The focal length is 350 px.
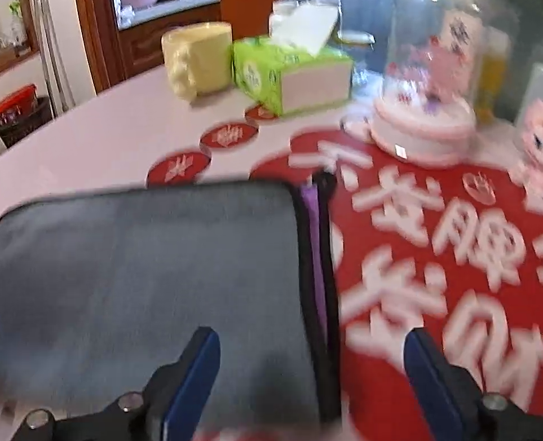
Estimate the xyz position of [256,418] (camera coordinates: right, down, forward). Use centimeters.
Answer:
(-0.9, 9.6, 14.9)

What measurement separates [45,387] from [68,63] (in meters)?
1.55

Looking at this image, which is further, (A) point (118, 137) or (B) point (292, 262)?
(A) point (118, 137)

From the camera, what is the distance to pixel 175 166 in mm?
318

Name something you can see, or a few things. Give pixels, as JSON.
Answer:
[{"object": "glass dome", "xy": [440, 40]}]

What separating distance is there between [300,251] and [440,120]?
0.19m

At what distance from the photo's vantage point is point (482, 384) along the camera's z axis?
0.15 m

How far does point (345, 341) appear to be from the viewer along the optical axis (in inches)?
7.18

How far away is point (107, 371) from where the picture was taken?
0.16m

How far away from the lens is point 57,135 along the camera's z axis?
1.336 ft

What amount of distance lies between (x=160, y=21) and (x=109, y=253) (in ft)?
4.37

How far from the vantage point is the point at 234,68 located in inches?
16.89

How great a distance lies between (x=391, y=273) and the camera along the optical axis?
21.5 cm

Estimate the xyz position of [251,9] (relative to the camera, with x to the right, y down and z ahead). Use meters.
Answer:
(-0.049, -0.411, 0.584)

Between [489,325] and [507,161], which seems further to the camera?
[507,161]

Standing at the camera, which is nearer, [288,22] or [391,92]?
[391,92]

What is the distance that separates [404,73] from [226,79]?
0.23 m

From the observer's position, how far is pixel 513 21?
0.973ft
